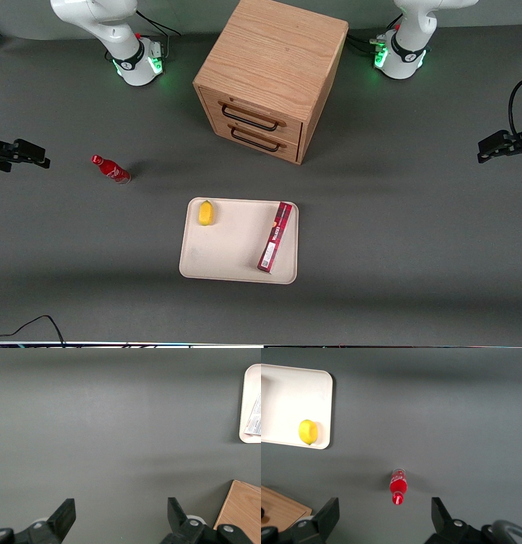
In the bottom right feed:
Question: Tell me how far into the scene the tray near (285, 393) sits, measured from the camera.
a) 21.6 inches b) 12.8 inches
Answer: a

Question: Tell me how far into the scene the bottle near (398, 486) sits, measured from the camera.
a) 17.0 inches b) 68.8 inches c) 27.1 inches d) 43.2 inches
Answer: a

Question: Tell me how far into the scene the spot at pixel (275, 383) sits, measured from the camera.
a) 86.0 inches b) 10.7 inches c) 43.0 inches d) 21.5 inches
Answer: d

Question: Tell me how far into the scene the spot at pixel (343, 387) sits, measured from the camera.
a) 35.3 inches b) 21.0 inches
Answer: b

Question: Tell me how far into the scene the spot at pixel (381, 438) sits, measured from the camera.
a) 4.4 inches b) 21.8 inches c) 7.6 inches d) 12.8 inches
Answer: b

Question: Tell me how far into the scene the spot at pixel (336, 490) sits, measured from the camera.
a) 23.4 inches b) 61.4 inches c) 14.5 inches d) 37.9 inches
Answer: a

